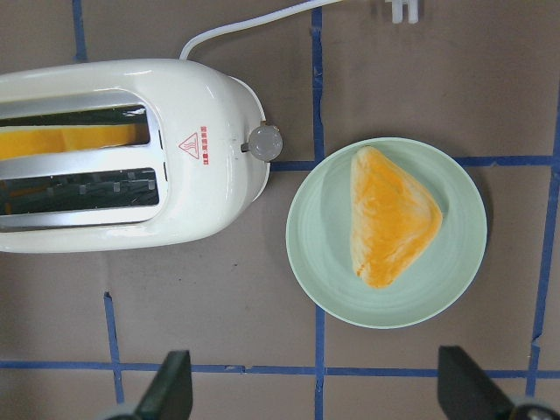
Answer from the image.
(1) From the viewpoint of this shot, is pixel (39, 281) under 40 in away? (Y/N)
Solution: Y
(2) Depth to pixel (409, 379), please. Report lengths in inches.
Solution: approximately 18.3 in
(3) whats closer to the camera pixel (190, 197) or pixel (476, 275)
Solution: pixel (190, 197)
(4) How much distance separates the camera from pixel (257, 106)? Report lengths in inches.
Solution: approximately 15.6 in
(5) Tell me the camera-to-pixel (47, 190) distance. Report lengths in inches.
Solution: approximately 12.6 in
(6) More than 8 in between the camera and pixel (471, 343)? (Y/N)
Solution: Y
